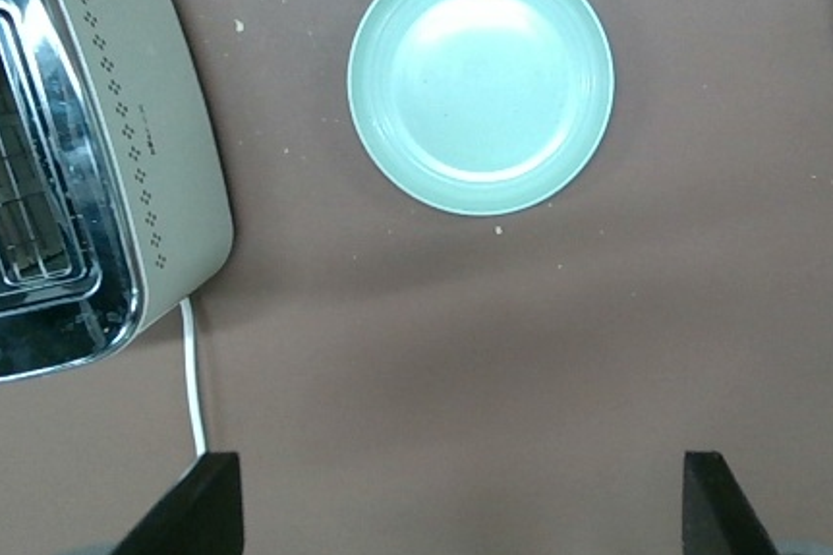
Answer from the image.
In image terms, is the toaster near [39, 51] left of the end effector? Yep.
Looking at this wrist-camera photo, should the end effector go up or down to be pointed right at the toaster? up
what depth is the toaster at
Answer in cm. 39.1
